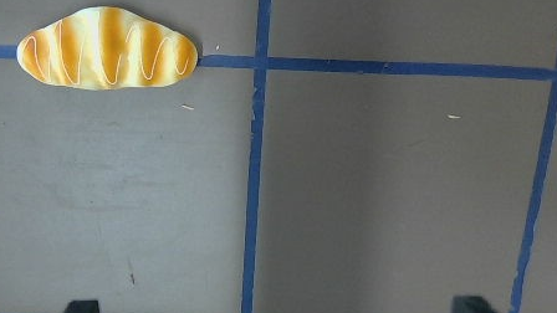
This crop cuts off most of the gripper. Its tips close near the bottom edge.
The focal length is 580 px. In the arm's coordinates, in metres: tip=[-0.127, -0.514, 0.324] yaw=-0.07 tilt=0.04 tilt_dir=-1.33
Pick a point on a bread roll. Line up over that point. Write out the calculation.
Bread roll: at (101, 47)
Where the gripper would land: (252, 121)
Gap right in the image ≈ -0.111 m
Gap up in the image ≈ 0.062 m
Image right, in the arm's axes = (cos(yaw), sin(yaw)) = (cos(-0.07), sin(-0.07)) = (0.998, -0.070)
Image up, in the arm's axes = (-sin(yaw), cos(yaw)) = (0.070, 0.998)
Move = gap right · image right + gap up · image up = -0.111 · (0.998, -0.070) + 0.062 · (0.070, 0.998) = (-0.106, 0.070) m
Target = tip + move = (-0.127, -0.514) + (-0.106, 0.070) = (-0.233, -0.444) m
Distance to move = √((-0.106)² + 0.070²) = 0.127 m
Lined up before the move (within 0.02 m)? 0.127 ≥ 0.02, so no
